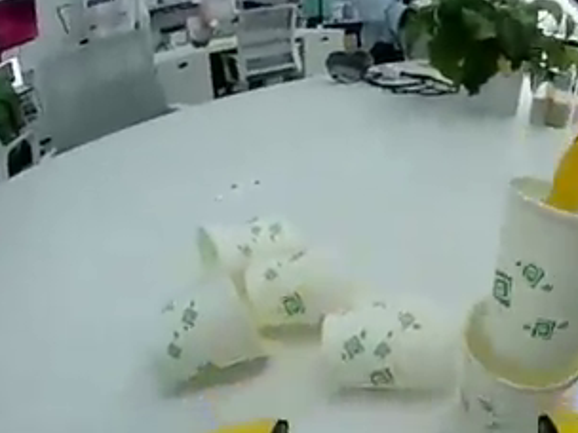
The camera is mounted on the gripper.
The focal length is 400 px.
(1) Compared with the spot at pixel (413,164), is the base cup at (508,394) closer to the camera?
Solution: Yes
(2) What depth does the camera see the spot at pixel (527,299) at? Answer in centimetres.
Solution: Close to 14.9 cm.
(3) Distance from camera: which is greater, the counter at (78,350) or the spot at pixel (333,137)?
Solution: My answer is the spot at pixel (333,137).
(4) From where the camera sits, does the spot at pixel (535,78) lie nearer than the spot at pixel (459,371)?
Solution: No
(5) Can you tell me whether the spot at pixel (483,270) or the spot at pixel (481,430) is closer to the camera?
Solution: It's the spot at pixel (481,430).
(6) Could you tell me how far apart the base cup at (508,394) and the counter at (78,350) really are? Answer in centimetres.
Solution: They're about 36.6 cm apart.
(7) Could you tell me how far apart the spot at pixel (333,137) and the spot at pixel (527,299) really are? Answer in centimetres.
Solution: Roughly 59.8 cm in a straight line.
